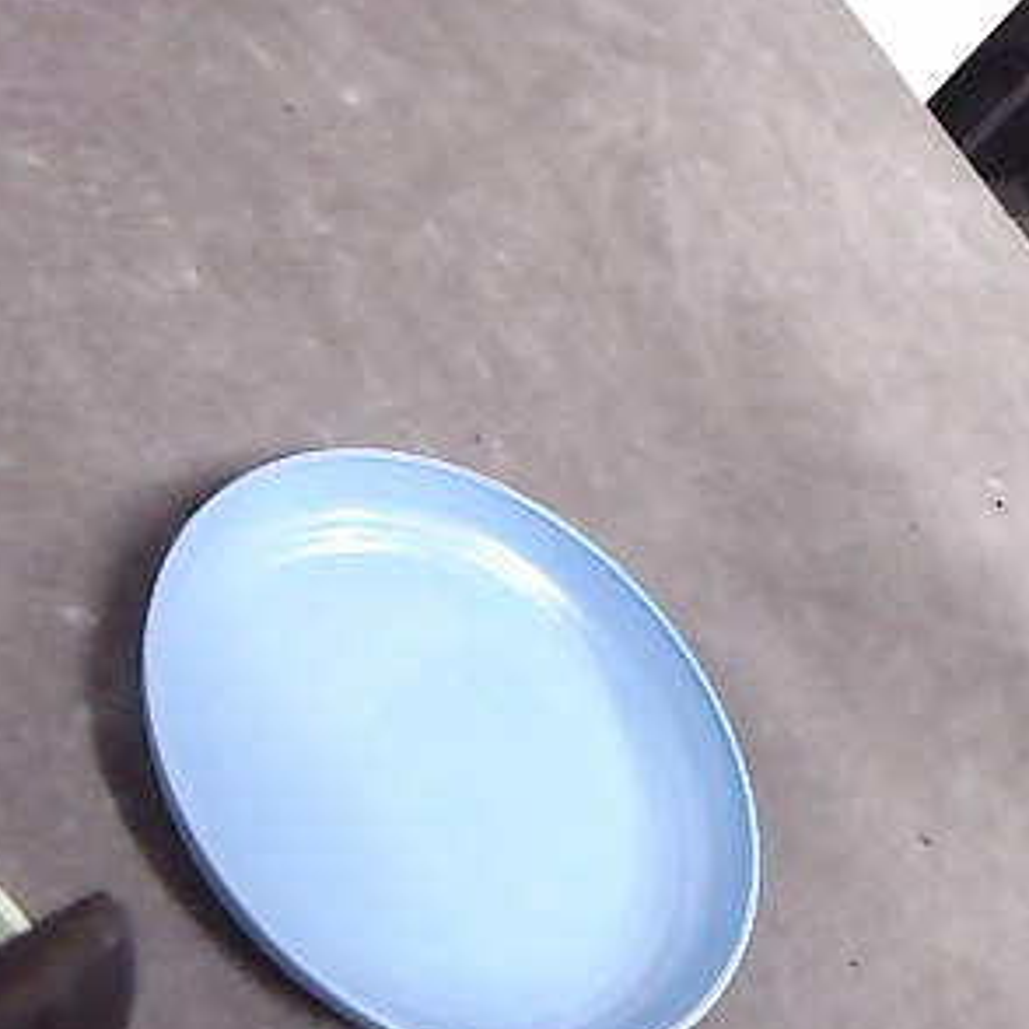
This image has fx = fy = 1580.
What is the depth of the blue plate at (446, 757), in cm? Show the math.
Real size ~ 19.5 cm
Opposite edges: (197, 512), (697, 1012)
Size in the image = sqrt((697 - 197)**2 + (1012 - 512)**2) = 707 px
Distance from the camera = focal length * real size / size in the image = 1580 * 19.5 / 707 = 43.6 cm
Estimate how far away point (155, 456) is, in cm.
46.3
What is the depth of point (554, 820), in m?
0.475
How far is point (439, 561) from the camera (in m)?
0.505
